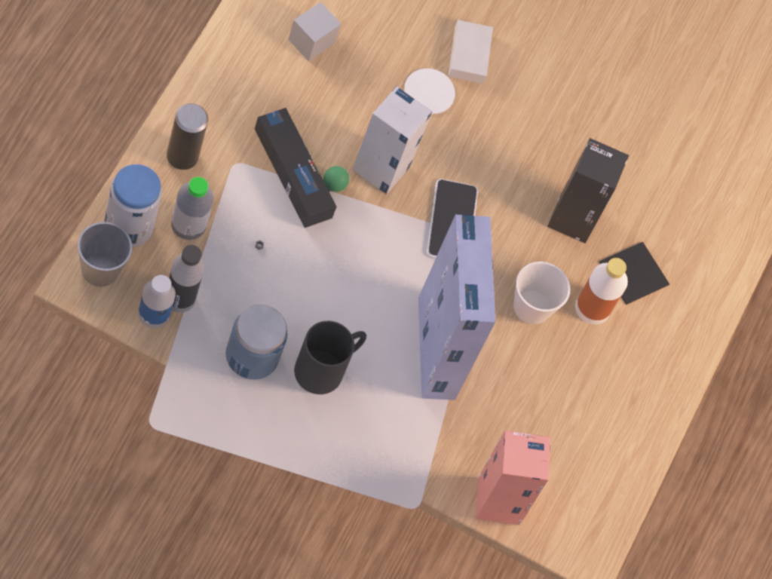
Operator: distance from camera to the tile located at <639, 273>?
Robot: ~14.7 ft.
Operator: distance from camera to the box located at <470, 51>?
Robot: ~15.0 ft.
Operator: distance from camera to the spot at <124, 177>?
Robot: ~13.8 ft.
Operator: distance from camera to the mug located at <326, 356>?
Robot: ~14.1 ft.
Operator: distance from camera to the jar located at <134, 202>?
Robot: ~13.8 ft.
Operator: distance from camera to the spot at <125, 577>?
Robot: ~16.1 ft.
Operator: Find the distance between the spot at <341, 360> and the camera.
Robot: ~14.1 ft.
Operator: Along the viewing direction, how far away is the spot at <467, 472>?
Robot: ~14.0 ft.
